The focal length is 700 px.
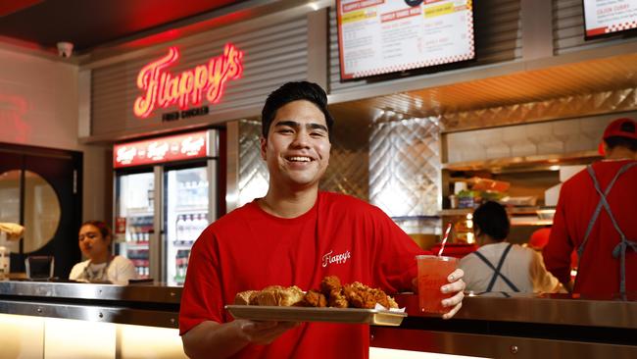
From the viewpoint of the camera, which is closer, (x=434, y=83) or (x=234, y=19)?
(x=434, y=83)

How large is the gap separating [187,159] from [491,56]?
3.10 m

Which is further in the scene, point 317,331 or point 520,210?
point 520,210

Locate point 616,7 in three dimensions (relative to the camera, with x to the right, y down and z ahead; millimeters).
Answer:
(1680, -968, 3965)

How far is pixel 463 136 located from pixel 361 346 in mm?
4233

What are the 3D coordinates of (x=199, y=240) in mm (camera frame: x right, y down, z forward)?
(-327, 168, 1933)

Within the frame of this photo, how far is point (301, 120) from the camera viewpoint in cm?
190

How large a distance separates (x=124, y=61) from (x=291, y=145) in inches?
221

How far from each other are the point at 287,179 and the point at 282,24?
13.6ft

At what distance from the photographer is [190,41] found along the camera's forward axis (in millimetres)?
6438

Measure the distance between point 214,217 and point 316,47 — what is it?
6.00 ft

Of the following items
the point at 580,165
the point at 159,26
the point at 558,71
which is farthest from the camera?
the point at 159,26

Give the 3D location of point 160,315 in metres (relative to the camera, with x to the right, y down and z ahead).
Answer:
(-0.67, 0.57, 2.96)

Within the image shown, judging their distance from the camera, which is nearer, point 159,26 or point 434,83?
point 434,83

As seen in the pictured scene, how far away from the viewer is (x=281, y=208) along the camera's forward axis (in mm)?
1966

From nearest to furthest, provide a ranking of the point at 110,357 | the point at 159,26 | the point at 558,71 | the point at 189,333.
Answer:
the point at 189,333
the point at 110,357
the point at 558,71
the point at 159,26

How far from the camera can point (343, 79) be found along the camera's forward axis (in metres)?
5.20

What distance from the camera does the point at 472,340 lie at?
209 centimetres

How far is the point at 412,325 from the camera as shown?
7.45ft

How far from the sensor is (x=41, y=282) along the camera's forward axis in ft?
12.2

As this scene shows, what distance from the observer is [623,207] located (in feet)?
11.4

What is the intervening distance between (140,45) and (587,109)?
161 inches

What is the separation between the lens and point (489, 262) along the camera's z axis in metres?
3.63
